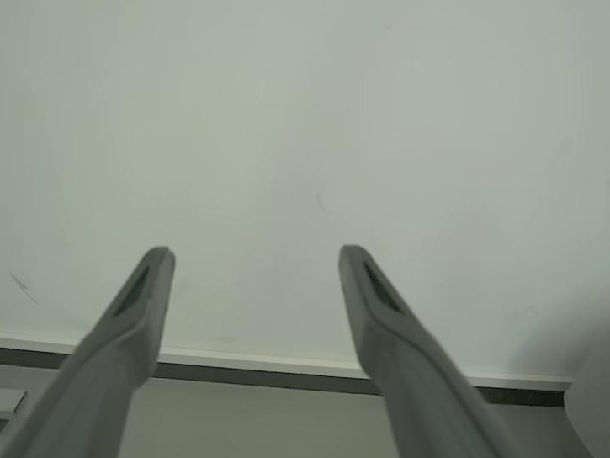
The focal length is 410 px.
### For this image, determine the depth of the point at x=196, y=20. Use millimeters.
approximately 493 mm

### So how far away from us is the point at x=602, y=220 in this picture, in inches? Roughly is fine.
approximately 27 in

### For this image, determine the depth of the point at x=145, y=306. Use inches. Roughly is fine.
approximately 3 in

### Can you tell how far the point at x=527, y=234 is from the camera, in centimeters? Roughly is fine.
approximately 68 cm

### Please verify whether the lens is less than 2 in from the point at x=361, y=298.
no

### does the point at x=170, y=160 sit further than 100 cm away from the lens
no

